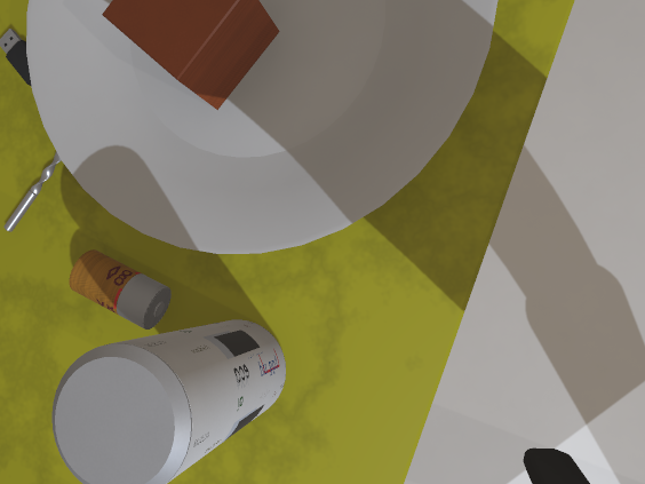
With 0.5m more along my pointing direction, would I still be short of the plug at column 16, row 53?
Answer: no
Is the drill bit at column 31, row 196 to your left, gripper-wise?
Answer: yes
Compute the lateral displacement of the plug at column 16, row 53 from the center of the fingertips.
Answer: Taken left-right from the claw, the plug at column 16, row 53 is located 0.158m left.
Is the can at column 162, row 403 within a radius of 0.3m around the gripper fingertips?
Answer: yes
